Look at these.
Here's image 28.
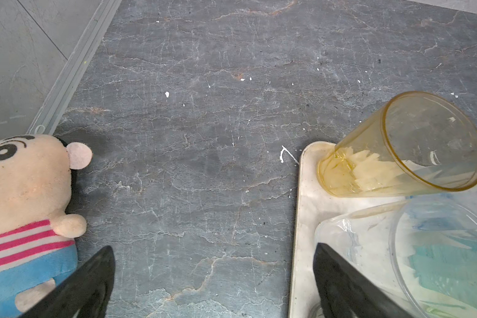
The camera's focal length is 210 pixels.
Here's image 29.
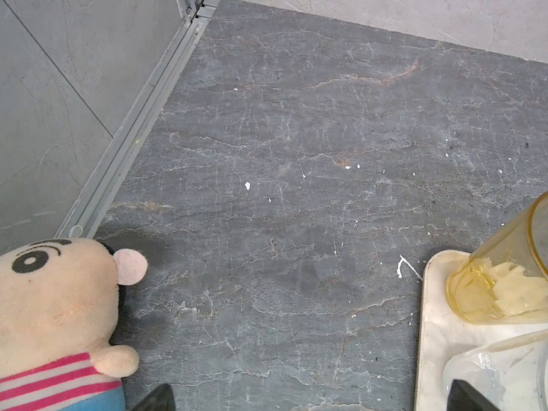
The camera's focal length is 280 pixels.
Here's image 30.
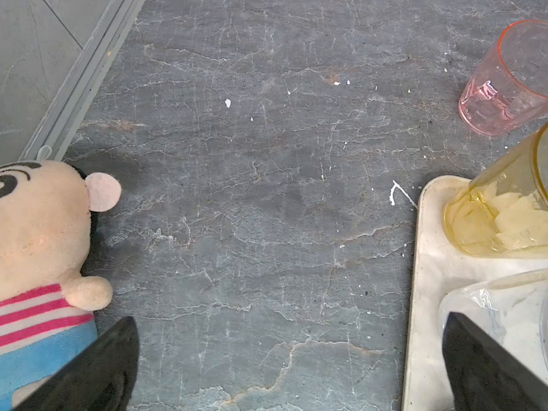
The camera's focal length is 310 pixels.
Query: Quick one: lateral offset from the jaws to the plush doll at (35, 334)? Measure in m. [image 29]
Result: 0.199 metres to the left
